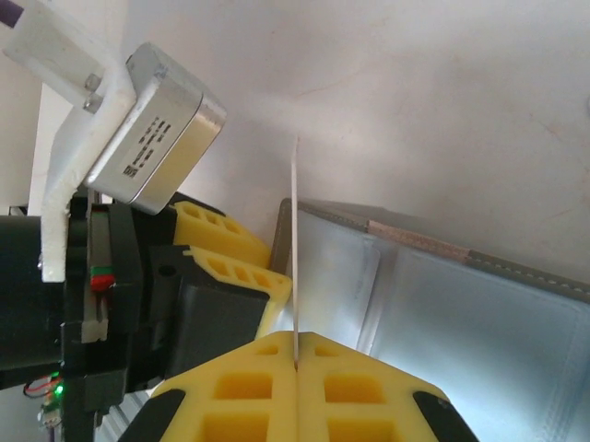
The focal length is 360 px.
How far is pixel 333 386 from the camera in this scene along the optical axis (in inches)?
2.80

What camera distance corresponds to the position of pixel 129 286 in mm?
115

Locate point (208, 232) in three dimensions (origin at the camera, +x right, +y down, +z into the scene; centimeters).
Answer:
(-4.1, 0.6, 17.8)

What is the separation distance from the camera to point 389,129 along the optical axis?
15.9 centimetres

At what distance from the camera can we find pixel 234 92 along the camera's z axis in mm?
227

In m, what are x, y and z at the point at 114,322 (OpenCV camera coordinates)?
(-0.059, 0.034, 0.119)

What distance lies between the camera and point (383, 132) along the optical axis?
0.16 m

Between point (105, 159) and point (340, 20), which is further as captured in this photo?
point (340, 20)

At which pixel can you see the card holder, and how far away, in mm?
[442, 313], 142 mm

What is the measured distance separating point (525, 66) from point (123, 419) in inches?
14.16

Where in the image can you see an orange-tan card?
(295,249)

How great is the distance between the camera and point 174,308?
5.33 inches

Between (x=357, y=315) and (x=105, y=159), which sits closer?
(x=105, y=159)

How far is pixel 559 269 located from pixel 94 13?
45.3 centimetres

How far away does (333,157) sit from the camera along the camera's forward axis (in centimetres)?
17.8

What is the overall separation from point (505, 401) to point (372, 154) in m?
0.11

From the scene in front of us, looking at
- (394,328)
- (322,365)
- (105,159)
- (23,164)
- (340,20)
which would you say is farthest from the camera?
(23,164)

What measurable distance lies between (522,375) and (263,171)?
15.3 centimetres

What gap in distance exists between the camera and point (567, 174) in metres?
0.12
